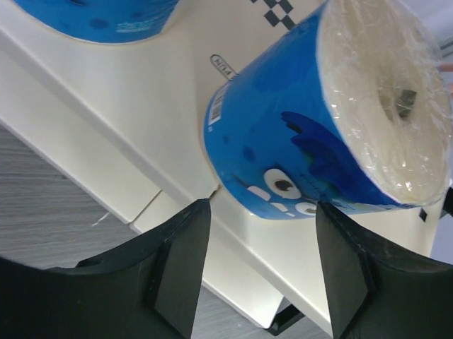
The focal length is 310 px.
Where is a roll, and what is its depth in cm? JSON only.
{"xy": [328, 130], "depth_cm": 11.3}
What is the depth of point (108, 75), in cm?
16.7
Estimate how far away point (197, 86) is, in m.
0.199
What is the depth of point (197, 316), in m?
0.400
